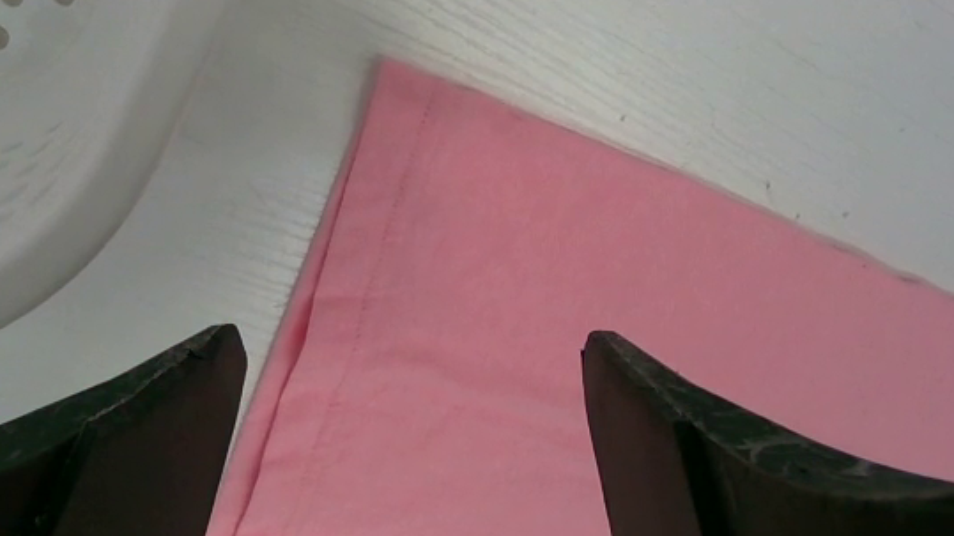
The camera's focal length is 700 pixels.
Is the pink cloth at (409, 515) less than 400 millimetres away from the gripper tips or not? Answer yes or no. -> Yes
